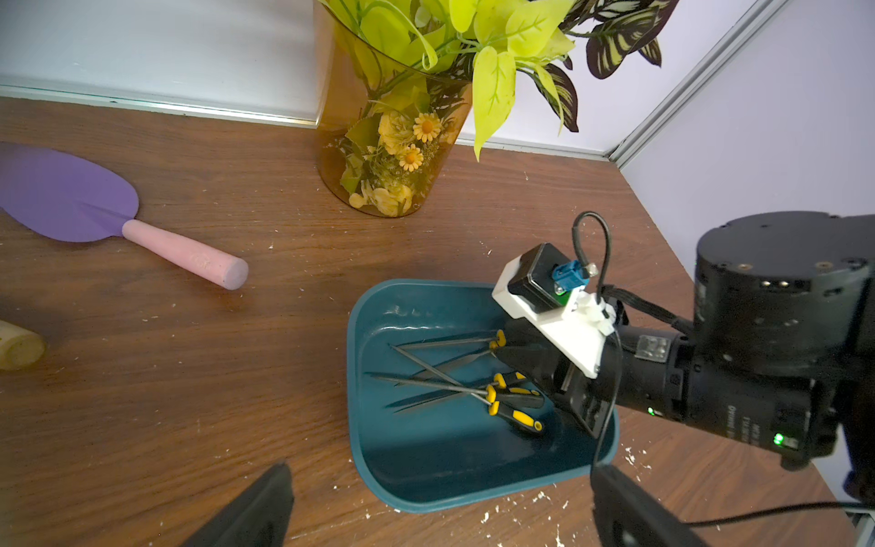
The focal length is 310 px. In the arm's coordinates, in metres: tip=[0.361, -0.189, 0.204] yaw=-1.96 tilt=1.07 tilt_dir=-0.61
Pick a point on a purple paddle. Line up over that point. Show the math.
Purple paddle: at (95, 209)
Where the gripper would land: (366, 489)
Error right in the image: about -0.240 m
Error up in the image: about 0.190 m
Image right, in the arm's axes = (cos(yaw), sin(yaw)) = (cos(-1.96), sin(-1.96)) = (-0.379, -0.925)
Image up, in the arm's axes = (-sin(yaw), cos(yaw)) = (0.925, -0.379)
Move = error right * image right + error up * image up = -0.240 * (-0.379, -0.925) + 0.190 * (0.925, -0.379) = (0.267, 0.150) m
New position = tip + move = (0.361, -0.189) + (0.267, 0.150) = (0.628, -0.039) m
Distance to move = sqrt(0.267^2 + 0.150^2) = 0.306 m
Already lined up (within 0.02 m)? 0.306 >= 0.02, so no
